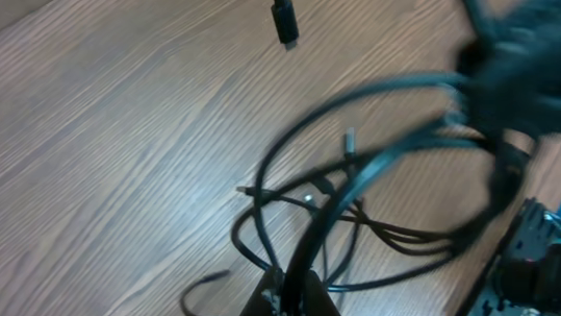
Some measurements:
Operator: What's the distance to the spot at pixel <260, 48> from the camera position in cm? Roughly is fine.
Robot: 54 centimetres
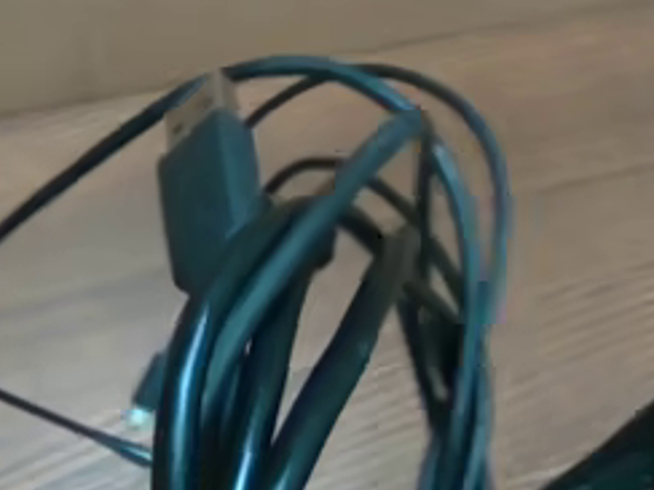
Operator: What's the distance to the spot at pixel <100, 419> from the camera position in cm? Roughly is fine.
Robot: 55 centimetres
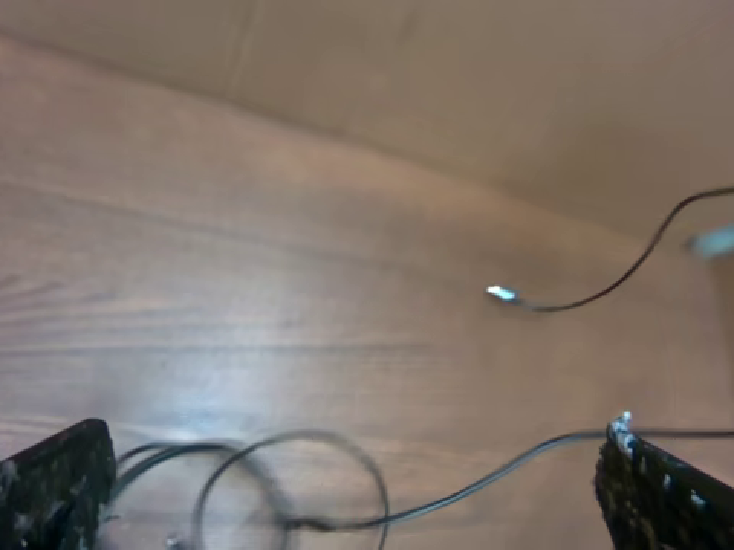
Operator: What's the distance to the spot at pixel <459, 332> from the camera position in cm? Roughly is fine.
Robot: 64 centimetres
